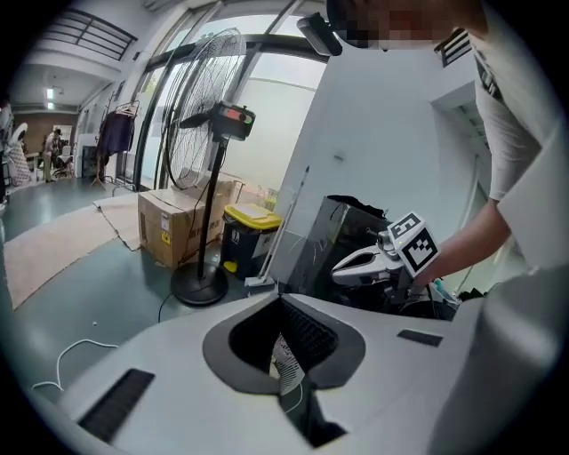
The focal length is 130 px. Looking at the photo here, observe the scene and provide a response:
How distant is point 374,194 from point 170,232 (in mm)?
1530

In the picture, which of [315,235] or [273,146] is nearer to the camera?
[315,235]

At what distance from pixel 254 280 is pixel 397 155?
154.3 centimetres

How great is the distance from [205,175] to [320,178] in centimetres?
93.9

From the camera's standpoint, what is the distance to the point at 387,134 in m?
0.820

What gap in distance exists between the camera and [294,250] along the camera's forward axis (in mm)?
992

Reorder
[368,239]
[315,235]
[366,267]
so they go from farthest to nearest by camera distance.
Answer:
[315,235] > [368,239] > [366,267]

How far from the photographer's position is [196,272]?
828mm

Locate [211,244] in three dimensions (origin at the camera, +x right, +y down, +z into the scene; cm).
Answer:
(-68.6, 14.9, 121.0)

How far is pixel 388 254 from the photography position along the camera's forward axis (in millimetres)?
186

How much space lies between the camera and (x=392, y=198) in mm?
966

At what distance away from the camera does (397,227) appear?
0.190 m

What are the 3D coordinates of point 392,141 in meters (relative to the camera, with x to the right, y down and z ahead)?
(0.935, -0.746, 0.828)

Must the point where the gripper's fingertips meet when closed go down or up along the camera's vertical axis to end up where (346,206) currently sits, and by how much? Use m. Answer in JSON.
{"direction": "up", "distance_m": 0.129}

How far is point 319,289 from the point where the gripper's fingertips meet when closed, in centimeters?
45.7

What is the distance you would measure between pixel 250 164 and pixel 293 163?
0.537 metres

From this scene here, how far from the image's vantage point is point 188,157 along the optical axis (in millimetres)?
1374

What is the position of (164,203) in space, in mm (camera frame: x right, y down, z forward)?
(-762, -165, 697)

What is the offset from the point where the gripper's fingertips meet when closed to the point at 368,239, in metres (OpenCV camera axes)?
(0.287, -0.019, 0.304)

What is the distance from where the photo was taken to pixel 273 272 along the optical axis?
1.073 metres

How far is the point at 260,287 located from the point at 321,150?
1143 mm

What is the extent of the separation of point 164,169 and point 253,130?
4.153 feet

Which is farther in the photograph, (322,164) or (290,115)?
(290,115)

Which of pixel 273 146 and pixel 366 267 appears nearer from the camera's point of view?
pixel 366 267

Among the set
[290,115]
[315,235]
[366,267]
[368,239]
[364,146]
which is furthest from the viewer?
[290,115]

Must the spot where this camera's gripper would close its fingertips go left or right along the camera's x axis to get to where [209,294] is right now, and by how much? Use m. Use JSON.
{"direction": "left", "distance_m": 0.456}

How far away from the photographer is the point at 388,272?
171 mm
